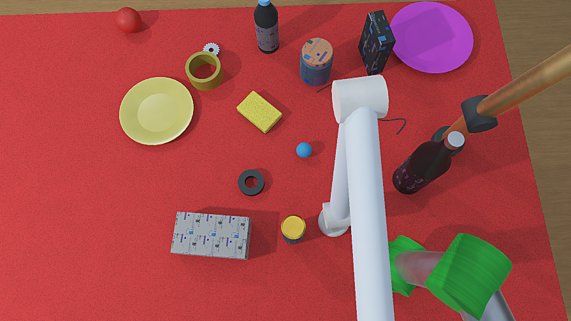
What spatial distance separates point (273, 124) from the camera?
100.2 centimetres

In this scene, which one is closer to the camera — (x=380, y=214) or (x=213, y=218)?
(x=380, y=214)

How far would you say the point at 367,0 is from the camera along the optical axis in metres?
2.015

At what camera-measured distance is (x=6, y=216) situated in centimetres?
95.7

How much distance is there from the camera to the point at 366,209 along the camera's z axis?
0.458m

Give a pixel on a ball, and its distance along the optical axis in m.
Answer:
[304, 149], 0.957 m

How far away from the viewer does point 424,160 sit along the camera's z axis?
76.9cm

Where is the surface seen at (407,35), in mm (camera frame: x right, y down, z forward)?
(352, -359, 1092)

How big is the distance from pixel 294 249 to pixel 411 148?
40.4 centimetres

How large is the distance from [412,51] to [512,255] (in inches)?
23.24

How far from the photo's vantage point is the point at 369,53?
1.002 m

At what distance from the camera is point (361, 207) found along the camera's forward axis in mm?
461

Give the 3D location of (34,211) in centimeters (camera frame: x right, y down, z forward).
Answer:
(-63.6, 13.0, 95.9)

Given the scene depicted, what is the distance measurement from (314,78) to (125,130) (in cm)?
51.8

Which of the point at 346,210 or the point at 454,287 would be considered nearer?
the point at 454,287

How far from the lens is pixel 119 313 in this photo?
0.885 m

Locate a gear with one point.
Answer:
(212, 48)

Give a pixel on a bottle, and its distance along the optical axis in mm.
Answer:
(426,164), 768 mm

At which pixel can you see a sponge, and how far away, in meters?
(259,112), 1.003 meters

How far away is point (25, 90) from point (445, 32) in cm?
120.1

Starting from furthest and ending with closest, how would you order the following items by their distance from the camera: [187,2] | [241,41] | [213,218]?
1. [187,2]
2. [241,41]
3. [213,218]
